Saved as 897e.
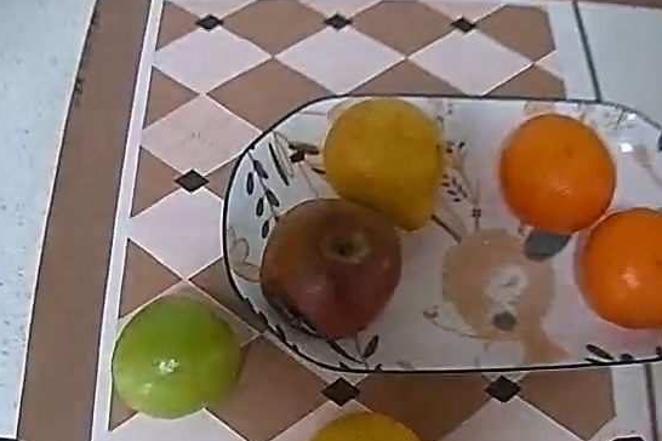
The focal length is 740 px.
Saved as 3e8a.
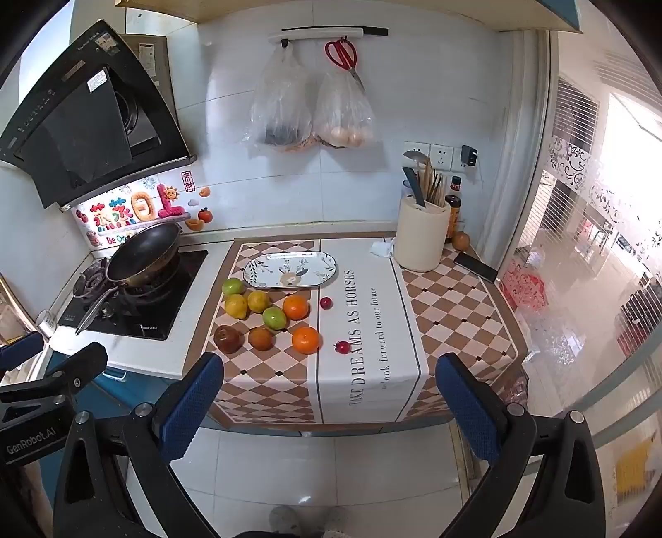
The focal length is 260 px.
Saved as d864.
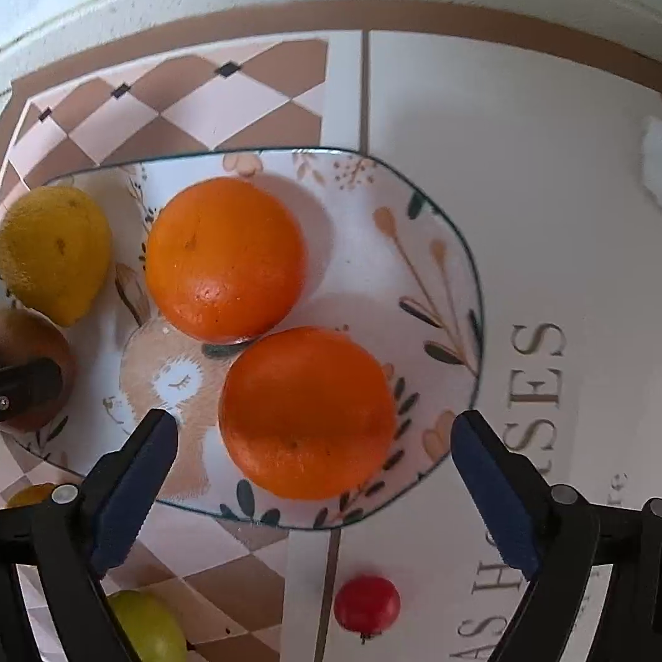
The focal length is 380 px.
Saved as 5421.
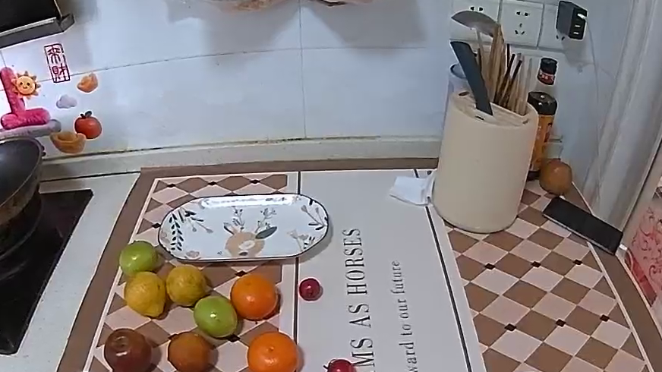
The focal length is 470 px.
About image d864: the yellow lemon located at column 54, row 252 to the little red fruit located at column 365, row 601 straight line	0.203 m
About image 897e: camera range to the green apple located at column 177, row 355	0.329 m
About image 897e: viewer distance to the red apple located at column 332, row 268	0.327 m
